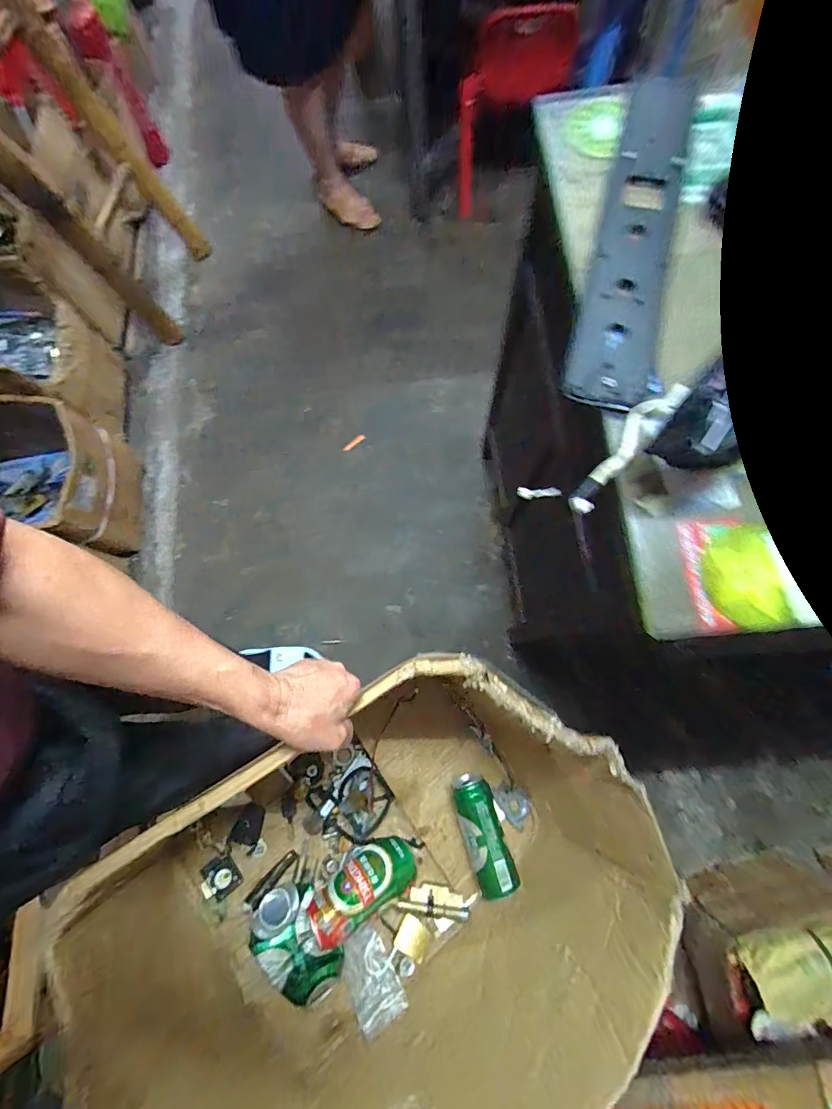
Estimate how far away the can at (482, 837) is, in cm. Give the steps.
Endpoints: (465, 774), (504, 898)
Physical size ≈ 20.1 cm
Apparent size = √((504 − 465)² + (898 − 774)²) = 130 px
Focal length ≈ 430 px
Distance from the camera = focal length × physical size / apparent size = 430 × 20.1 / 130 = 66.5 cm
